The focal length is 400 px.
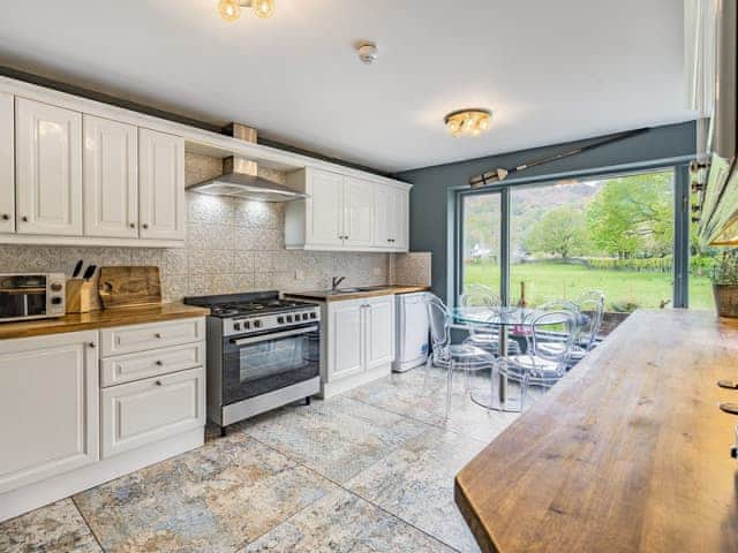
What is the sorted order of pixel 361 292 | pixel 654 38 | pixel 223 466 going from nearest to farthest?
pixel 654 38 < pixel 223 466 < pixel 361 292

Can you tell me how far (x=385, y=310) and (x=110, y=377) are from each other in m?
2.60

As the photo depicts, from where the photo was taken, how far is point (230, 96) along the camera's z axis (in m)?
2.81

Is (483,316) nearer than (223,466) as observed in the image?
No

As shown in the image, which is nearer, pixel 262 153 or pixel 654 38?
pixel 654 38

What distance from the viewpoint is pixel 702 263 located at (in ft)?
11.2

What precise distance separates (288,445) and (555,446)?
7.73 ft

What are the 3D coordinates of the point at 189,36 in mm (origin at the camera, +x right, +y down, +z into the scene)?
(-920, -1234, 2078)

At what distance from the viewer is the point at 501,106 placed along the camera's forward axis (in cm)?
300

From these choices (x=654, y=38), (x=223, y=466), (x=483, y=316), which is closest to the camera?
(x=654, y=38)

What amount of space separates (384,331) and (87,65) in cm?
322

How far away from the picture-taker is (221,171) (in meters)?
3.50

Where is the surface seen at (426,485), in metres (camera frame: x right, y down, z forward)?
(0.32, 1.19, 2.30)

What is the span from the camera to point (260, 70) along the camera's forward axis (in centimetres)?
245

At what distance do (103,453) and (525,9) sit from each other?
3.18 meters

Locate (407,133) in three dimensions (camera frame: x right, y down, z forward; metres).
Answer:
(0.35, -1.29, 3.65)

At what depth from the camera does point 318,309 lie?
3.55 meters

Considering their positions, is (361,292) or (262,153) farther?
(361,292)

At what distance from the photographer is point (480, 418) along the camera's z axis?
3.24 m

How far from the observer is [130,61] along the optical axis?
233cm

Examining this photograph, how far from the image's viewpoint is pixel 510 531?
528 millimetres

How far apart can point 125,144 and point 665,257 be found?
4.40 meters

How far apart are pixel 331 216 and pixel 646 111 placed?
8.98 ft
